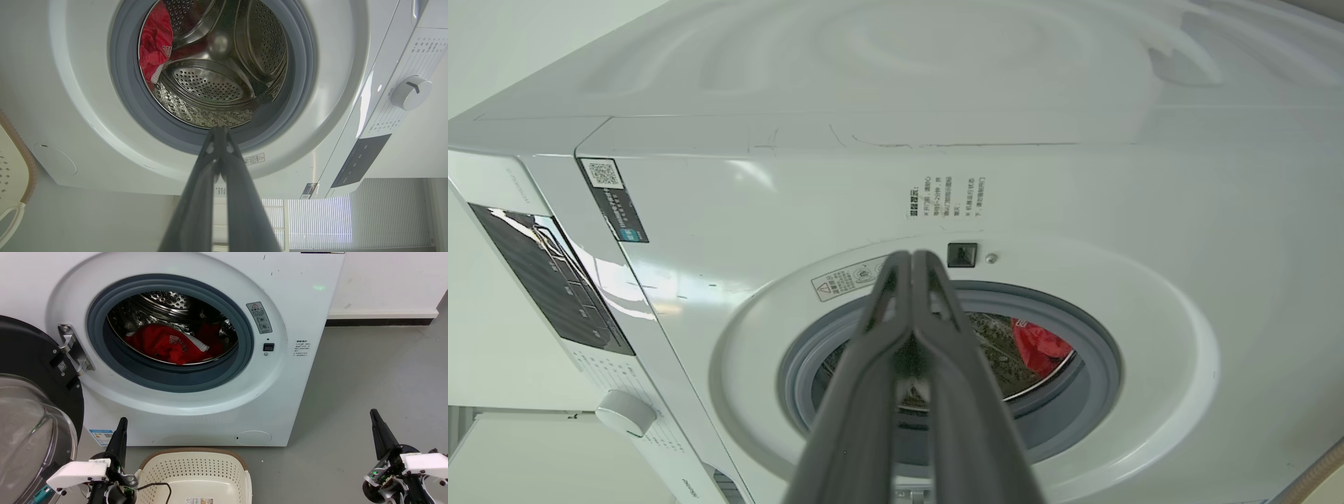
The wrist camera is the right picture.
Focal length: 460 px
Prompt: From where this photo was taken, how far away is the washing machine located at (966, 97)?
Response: about 12.8 inches

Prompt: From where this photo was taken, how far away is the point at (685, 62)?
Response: about 15.9 inches

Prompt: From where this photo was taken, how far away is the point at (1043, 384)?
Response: about 23.4 inches

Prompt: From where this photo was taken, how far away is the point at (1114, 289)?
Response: about 14.4 inches

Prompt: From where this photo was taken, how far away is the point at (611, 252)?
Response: about 12.8 inches

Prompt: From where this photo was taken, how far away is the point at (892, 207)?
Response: about 11.5 inches

